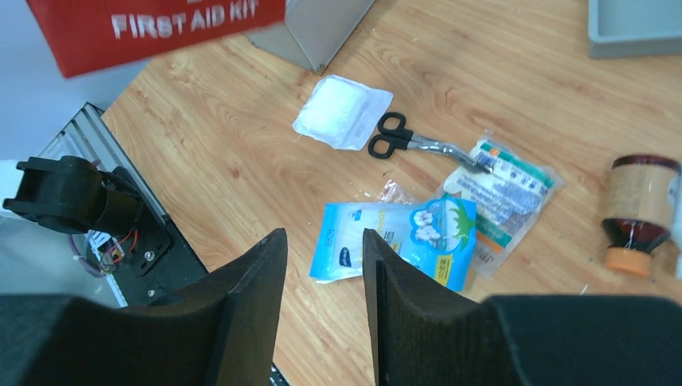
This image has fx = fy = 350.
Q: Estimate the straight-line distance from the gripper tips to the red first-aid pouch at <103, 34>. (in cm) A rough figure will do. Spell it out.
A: Twenty-two centimetres.
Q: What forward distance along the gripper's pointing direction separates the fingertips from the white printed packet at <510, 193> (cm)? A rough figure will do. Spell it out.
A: Fourteen centimetres.
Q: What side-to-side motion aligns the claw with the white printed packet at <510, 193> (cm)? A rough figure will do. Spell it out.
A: Right by eighteen centimetres.
